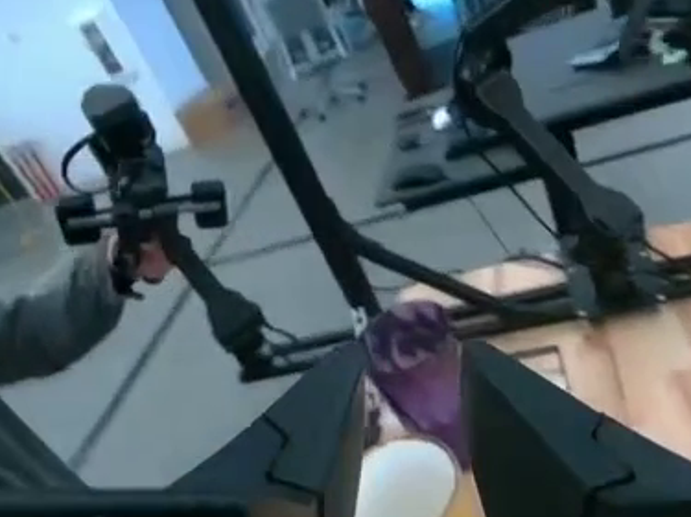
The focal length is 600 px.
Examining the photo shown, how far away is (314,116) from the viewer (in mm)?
5099

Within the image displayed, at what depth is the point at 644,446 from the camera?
0.214ft

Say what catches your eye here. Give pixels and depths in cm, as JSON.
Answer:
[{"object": "purple tumbler", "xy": [419, 368], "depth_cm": 51.3}, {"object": "white mug", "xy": [404, 482], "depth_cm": 43.4}]

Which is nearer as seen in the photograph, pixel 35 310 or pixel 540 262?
pixel 35 310

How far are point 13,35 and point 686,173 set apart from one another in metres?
5.485

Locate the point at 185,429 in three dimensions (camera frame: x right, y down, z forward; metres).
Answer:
(-0.628, 0.674, 2.352)

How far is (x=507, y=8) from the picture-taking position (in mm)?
697

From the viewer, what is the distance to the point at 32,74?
18.040 ft

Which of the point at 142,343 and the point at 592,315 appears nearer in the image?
the point at 592,315

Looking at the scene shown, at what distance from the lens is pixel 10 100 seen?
18.099ft

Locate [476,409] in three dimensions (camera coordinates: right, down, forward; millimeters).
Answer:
(21, 24, 94)

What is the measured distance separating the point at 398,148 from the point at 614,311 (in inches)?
31.65

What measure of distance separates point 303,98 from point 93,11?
2036 mm

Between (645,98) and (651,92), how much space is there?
0.043ft

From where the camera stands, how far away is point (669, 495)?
2.18 inches

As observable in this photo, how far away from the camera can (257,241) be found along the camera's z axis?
369.5 centimetres

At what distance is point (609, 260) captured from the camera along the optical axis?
32.83 inches

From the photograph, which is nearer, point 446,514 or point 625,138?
point 446,514
